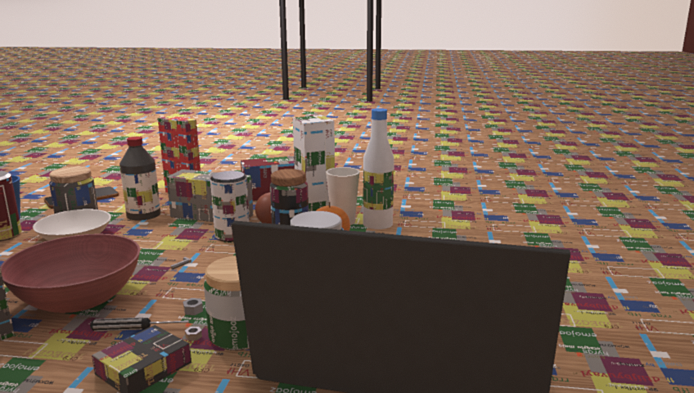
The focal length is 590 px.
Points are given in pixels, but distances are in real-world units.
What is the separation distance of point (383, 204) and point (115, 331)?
1.778 feet

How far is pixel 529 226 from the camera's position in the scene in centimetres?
117.5

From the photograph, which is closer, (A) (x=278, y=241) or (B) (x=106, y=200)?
(A) (x=278, y=241)

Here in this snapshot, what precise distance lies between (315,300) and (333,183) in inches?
21.18

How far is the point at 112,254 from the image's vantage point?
0.960m

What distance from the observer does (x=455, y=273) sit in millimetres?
573

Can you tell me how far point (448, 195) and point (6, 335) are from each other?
916mm

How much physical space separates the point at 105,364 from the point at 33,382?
0.097 metres

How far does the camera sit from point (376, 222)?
1.159m

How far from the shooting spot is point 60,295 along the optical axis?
0.798 meters

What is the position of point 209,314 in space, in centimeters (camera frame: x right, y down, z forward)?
(-17.7, 15.2, 75.9)

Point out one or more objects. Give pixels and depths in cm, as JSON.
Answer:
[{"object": "jar", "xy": [73, 189], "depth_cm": 117.9}, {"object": "laptop", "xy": [398, 310], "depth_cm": 60.9}, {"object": "screwdriver", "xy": [125, 323], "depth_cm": 80.5}, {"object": "box", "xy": [314, 155], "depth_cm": 118.8}]

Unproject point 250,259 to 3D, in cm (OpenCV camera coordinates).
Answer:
(-10.2, 6.7, 62.5)

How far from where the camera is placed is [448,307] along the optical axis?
1.944 ft

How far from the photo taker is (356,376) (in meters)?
0.664

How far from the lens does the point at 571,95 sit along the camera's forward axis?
108.26 inches

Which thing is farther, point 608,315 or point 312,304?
point 608,315

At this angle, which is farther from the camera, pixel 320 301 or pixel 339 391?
pixel 339 391
